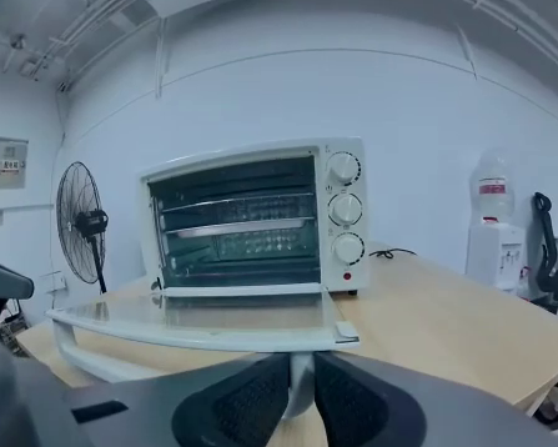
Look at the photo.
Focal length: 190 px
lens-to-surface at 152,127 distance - 1385 millimetres
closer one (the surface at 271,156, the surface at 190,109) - the surface at 271,156
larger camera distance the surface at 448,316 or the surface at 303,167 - the surface at 303,167
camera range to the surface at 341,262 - 279 millimetres
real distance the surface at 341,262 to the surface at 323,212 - 83 millimetres
